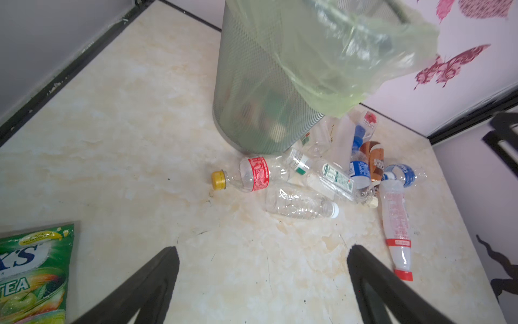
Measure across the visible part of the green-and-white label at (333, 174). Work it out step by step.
Real span ≈ 7.6 cm
Edges: (322, 167), (352, 187)
Span in the image = sqrt((352 - 322)^2 + (187 - 167)^2) = 36 px
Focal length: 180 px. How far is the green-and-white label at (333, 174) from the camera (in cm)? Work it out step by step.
Depth = focal length * real span / span in the image = 180 * 7.6 / 36 = 38.0 cm
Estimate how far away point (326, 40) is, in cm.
15.0
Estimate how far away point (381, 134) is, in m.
0.649
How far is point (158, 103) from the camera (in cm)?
37.2
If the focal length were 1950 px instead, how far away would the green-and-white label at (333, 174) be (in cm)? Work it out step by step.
Depth = focal length * real span / span in the image = 1950 * 7.6 / 36 = 411.7 cm
